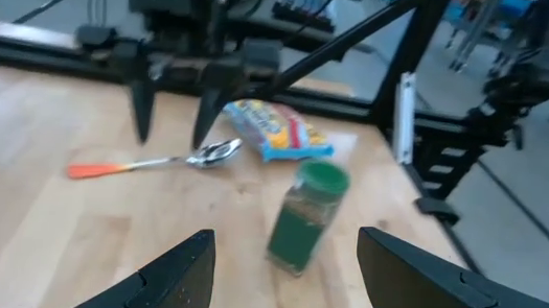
Prompt: Before the grasp: does the spice jar fit within a 0.8 inches grip aperture? Write 1 for yes and 0 for no.
Response: 0

Prompt: At what distance from the camera does the spoon appear?
Response: About 16.5 inches.

Prompt: Find the distance between the spice jar and the camera.
Response: About 10.5 inches.

